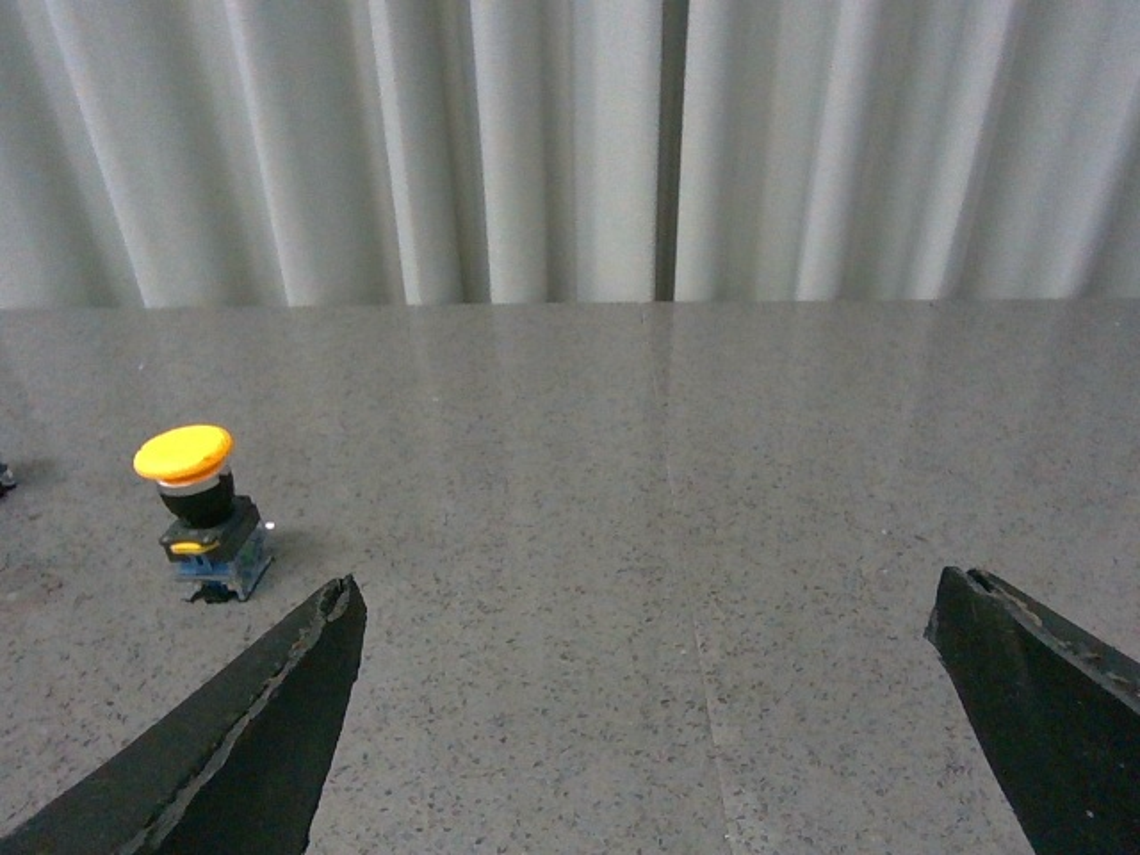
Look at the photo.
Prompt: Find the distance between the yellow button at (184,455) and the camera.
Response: I'd estimate 304 mm.

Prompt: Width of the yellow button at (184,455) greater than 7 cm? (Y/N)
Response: N.

